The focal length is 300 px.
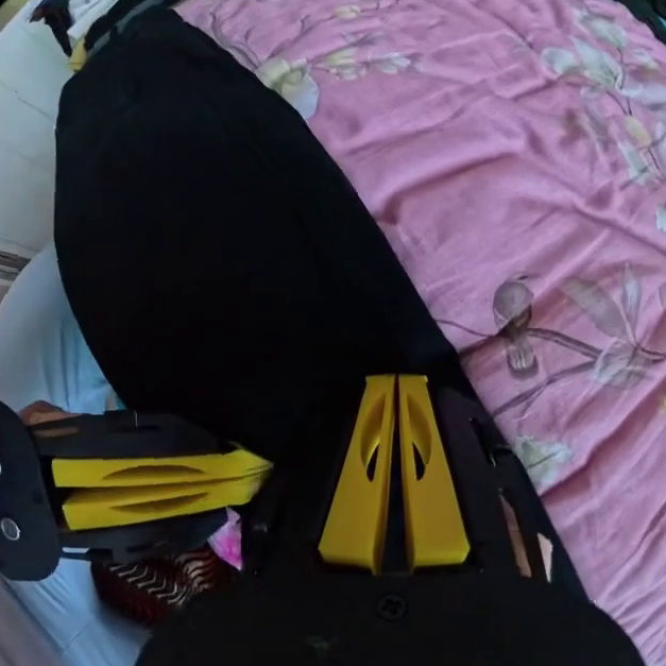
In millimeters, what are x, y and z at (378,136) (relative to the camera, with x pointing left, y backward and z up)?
(-21, -155, 116)

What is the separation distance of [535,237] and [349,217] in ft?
0.333

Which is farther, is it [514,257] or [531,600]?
[514,257]

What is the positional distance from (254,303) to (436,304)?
0.297 ft

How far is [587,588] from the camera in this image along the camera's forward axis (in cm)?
9.2

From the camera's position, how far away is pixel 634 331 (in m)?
0.115

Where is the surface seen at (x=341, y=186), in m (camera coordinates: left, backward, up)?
(-0.002, -0.152, 0.079)

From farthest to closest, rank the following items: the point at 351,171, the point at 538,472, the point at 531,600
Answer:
1. the point at 351,171
2. the point at 538,472
3. the point at 531,600

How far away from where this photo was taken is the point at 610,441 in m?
0.109

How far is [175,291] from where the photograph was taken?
160mm

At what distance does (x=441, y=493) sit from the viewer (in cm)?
6.2

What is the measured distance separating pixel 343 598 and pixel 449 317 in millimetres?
125

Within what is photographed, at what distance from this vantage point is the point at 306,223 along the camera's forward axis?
0.152m

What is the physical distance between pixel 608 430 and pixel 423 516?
5.58 inches

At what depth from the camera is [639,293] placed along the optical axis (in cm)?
11.7

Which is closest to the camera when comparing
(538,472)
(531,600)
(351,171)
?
(531,600)

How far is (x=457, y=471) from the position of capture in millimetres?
67

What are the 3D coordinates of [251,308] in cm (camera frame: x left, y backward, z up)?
(4.2, -15.1, 1.3)

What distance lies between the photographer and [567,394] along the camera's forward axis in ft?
0.393

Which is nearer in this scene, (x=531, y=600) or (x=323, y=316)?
(x=531, y=600)

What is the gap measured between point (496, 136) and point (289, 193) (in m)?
0.128
